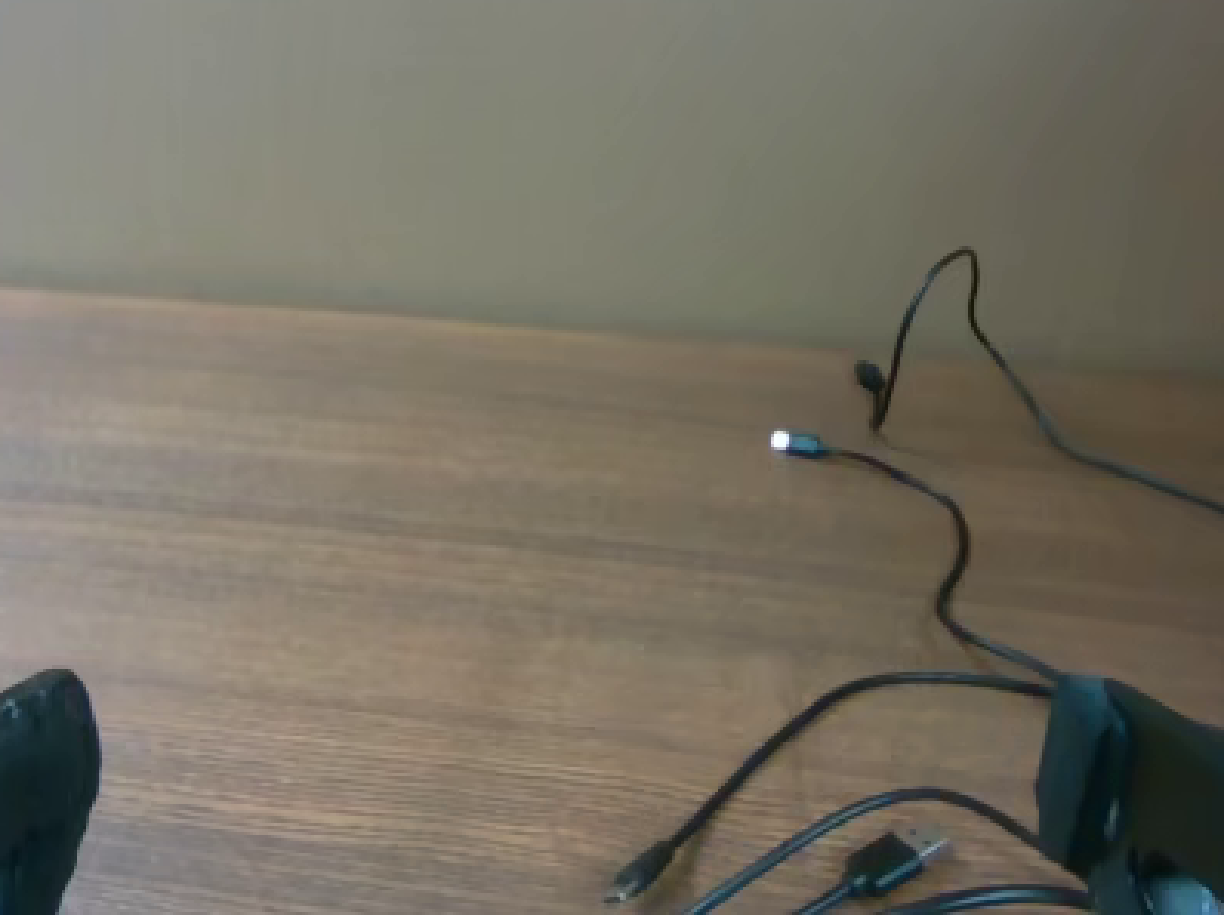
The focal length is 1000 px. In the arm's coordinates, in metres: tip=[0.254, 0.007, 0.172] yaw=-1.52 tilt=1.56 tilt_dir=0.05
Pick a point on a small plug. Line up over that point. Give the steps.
Small plug: pixel (639, 873)
Going straight down, the gripper lands: below the picture
Offset right in the picture ~ 0.025 m
Offset up in the picture ~ 0.121 m
Picture right, in the arm's axes = (cos(yaw), sin(yaw)) = (cos(-1.52), sin(-1.52)) = (0.051, -0.999)
Picture up, in the arm's axes = (-sin(yaw), cos(yaw)) = (0.999, 0.051)
Move = offset right * picture right + offset up * picture up = 0.025 * (0.051, -0.999) + 0.121 * (0.999, 0.051) = (0.122, -0.019) m
Target = tip + move = (0.254, 0.007) + (0.122, -0.019) = (0.376, -0.012) m
Length of the move = sqrt(0.122**2 + (-0.019)**2) = 0.123 m
Lined up to begin with (within 0.02 m)? 0.123 >= 0.02, so no
